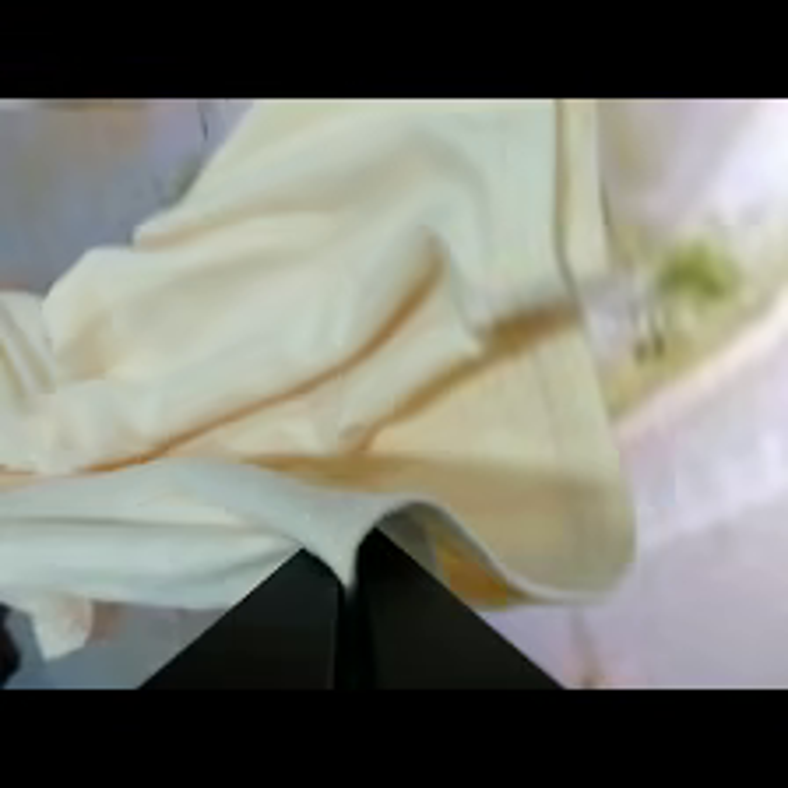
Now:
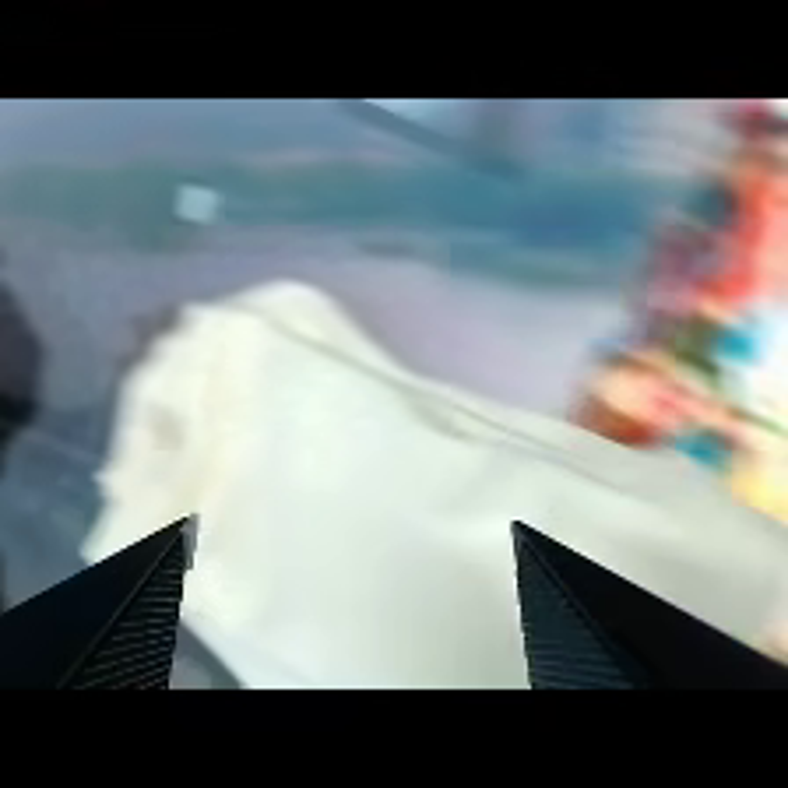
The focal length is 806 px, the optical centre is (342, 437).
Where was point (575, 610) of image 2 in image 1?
on the gripper
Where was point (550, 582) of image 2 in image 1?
on the gripper
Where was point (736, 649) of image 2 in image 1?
on the gripper
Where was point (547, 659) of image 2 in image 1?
on the gripper
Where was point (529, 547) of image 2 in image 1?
on the gripper
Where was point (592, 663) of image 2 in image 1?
on the gripper
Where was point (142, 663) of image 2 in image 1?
on the gripper
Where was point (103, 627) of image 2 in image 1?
on the gripper
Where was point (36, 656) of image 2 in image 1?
on the gripper
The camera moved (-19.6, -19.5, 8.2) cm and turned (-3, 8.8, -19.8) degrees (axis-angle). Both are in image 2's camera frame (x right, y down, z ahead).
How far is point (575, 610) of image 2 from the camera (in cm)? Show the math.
Same point in image 1: it moves with the camera, so can't triangulate
Depth by eye ≈ 15.7 cm
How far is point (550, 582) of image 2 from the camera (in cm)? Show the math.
Same point in image 1: it moves with the camera, so can't triangulate
Depth by eye ≈ 17.0 cm
